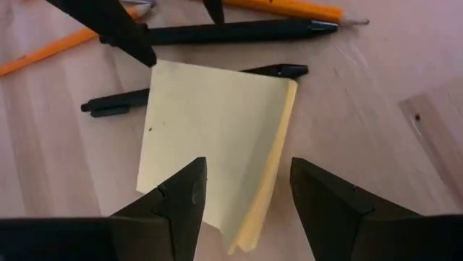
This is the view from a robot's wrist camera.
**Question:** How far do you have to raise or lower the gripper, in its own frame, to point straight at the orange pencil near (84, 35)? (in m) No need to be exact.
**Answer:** 0.06 m up

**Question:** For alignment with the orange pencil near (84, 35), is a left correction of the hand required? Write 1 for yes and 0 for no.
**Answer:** 1

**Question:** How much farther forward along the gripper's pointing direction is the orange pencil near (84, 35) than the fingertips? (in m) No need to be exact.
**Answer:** 0.08 m

